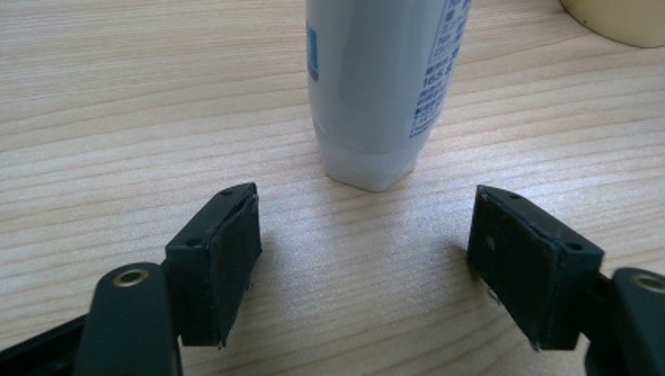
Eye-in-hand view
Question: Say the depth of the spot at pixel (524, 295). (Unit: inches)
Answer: 2.8 in

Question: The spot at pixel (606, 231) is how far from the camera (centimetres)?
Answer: 11.0 cm

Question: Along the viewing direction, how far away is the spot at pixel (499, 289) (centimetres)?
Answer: 8.0 cm

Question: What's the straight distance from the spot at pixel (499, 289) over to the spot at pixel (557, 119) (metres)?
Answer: 0.089 m

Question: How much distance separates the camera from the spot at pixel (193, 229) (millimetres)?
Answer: 68 mm

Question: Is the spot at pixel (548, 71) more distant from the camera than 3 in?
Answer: yes

